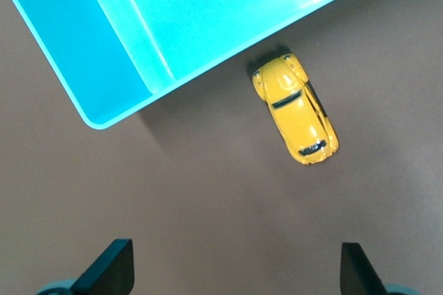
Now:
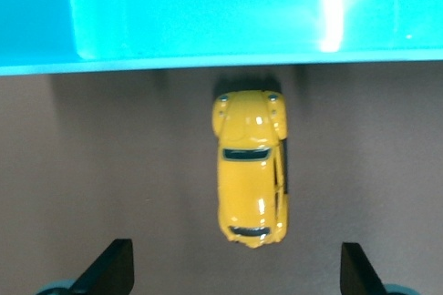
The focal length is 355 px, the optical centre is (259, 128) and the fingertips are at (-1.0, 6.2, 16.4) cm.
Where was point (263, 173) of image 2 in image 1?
[303, 106]
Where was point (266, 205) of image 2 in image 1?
[316, 128]
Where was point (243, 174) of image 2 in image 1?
[291, 113]
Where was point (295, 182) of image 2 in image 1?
[329, 107]
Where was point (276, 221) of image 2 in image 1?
[327, 135]
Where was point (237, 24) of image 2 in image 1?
[239, 22]
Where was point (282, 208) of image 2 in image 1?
[327, 125]
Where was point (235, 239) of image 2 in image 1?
[306, 160]
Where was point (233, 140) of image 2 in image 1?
[275, 96]
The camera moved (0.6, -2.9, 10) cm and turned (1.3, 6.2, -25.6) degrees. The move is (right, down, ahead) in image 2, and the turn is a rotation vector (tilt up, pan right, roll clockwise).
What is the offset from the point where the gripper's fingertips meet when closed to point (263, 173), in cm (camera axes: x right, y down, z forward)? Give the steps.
Match in image 1: (303, 106)
Lens distortion: small
With the camera's turn undone = (303, 106) rotated by (-1.3, -6.2, 25.6) degrees = (269, 127)
Shift in y = 127 - 173 = -46 px
Pixels from centre = 127 - 128 = -1 px
Depth = (focal length · move down - pixels from centre · move ahead) / shift = (355 · (-2.9) - (-1) · 10) / (-46) = (-1029.5 - (-10)) / (-46) = -1019.5 / (-46) = 22.2 cm
Right of the camera = (x - centre x) · depth / focal length = (263 - 259) · 22.2 / 355 = 0.3 cm
Down from the camera = (y - centre y) · depth / focal length = (173 - 128) · 22.2 / 355 = 2.8 cm
Offset = (right, down, depth) - fingertips = (0.3, 2.8, 22.2) - (-1.0, 6.2, 16.4) = (1.3, -3.4, 5.8) cm
Between the fingers? no
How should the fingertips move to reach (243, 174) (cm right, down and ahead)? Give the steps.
Match in image 1: (291, 113)
Lens distortion: small
With the camera's turn undone = (291, 113) rotated by (-1.3, -6.2, 25.6) degrees = (255, 128)
Shift in y = 128 - 174 = -46 px
Pixels from centre = 128 - 128 = 0 px
Depth = (focal length · move down - pixels from centre · move ahead) / shift = (355 · (-2.9) - 0 · 10) / (-46) = (-1029.5 - 0) / (-46) = -1029.5 / (-46) = 22.4 cm
Right of the camera = (x - centre x) · depth / focal length = (243 - 259) · 22.4 / 355 = -1.0 cm
Down from the camera = (y - centre y) · depth / focal length = (174 - 128) · 22.4 / 355 = 2.9 cm
Offset = (right, down, depth) - fingertips = (-1.0, 2.9, 22.4) - (-1.0, 6.2, 16.4) = (0.0, -3.3, 6.0) cm
Between the fingers? no
